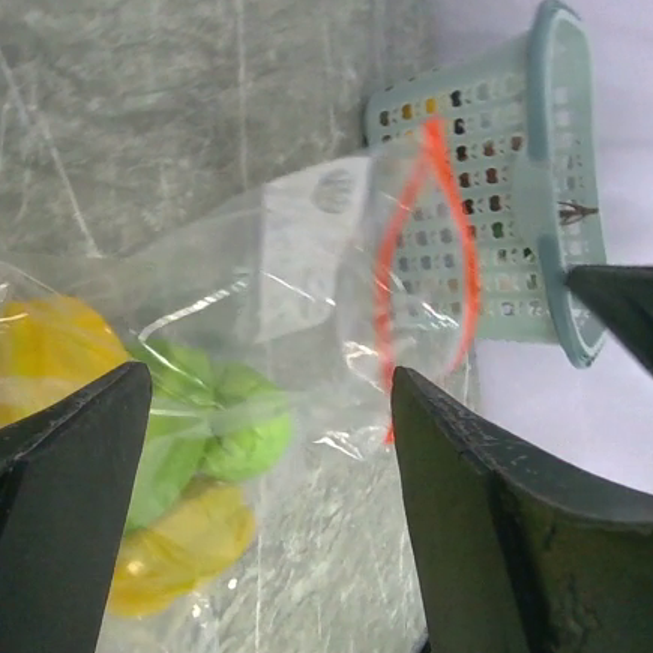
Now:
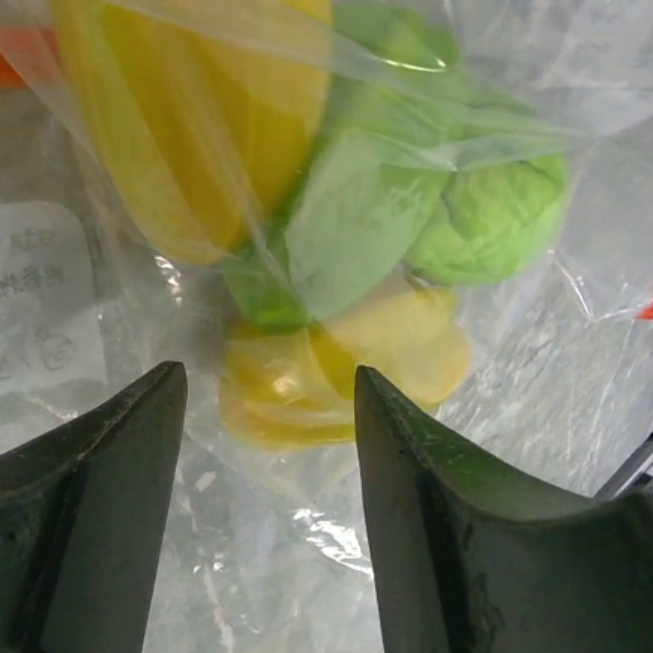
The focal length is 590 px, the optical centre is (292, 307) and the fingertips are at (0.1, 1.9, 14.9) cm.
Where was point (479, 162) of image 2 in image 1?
[226, 430]
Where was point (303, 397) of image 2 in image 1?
[148, 570]
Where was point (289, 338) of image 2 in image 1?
[131, 537]
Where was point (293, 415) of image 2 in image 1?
[144, 582]
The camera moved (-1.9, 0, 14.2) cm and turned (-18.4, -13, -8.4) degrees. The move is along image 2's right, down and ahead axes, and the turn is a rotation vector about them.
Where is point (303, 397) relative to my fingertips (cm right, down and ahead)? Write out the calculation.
Same point in image 1: (148, 570)
Lens distortion: too large to triangulate
Depth by eye ≈ 17.2 cm
Right of the camera = (x - centre x) * depth / focal length = (303 - 292) * 17.2 / 590 = 0.3 cm
Down from the camera = (y - centre y) * depth / focal length = (397 - 307) * 17.2 / 590 = 2.6 cm
From the fingertips = (right, down, depth) - fingertips = (0.3, 2.6, 17.2) - (0.1, 1.9, 14.9) = (0.2, 0.7, 2.3) cm
Between the fingers? no
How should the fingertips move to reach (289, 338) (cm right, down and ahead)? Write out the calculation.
Same point in image 1: (131, 537)
Lens distortion: too large to triangulate
Depth by eye ≈ 16.7 cm
Right of the camera = (x - centre x) * depth / focal length = (289 - 292) * 16.7 / 590 = -0.1 cm
Down from the camera = (y - centre y) * depth / focal length = (338 - 307) * 16.7 / 590 = 0.9 cm
From the fingertips = (right, down, depth) - fingertips = (-0.1, 0.9, 16.7) - (0.1, 1.9, 14.9) = (-0.2, -1.0, 1.8) cm
Between the fingers? no
